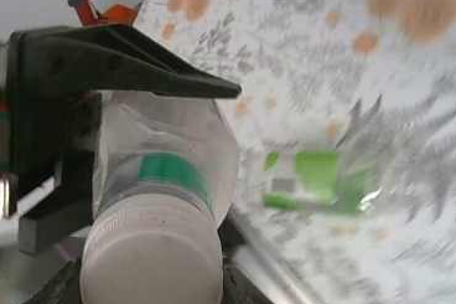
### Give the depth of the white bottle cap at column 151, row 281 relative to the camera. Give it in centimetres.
13.0 cm

